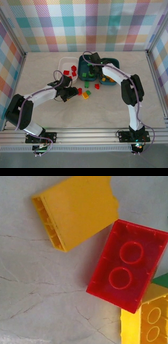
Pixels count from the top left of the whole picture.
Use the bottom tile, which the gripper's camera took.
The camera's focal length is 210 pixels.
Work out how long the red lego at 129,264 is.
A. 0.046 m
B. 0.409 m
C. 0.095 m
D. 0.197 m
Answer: A
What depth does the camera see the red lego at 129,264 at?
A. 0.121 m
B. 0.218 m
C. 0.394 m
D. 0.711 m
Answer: A
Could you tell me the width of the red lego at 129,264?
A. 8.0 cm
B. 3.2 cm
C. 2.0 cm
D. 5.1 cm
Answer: B
